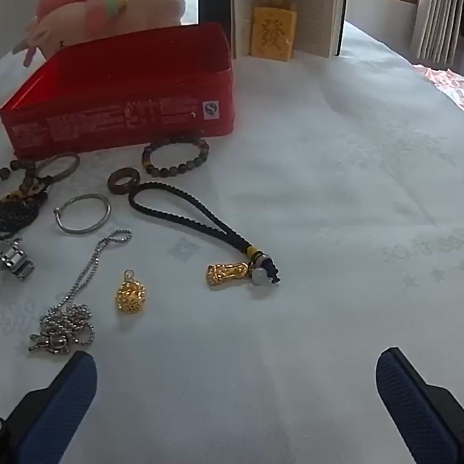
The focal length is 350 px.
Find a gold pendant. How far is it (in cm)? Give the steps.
Location: (225, 271)
Endpoints: (206, 276), (247, 268)
Size in the image = √((247 − 206)² + (276 − 268)²) = 42 px
Physical size ≈ 2.6 cm
Depth = focal length × physical size ÷ size in the image = 350 × 2.6 ÷ 42 = 21.7 cm
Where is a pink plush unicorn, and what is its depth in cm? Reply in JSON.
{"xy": [130, 3], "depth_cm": 45.4}
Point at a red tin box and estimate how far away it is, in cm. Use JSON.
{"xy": [137, 87], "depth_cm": 28.1}
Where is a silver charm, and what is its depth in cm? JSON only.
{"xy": [11, 256], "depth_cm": 21.3}
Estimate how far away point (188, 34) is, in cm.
43.2
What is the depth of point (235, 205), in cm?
26.1
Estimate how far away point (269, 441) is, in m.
0.15
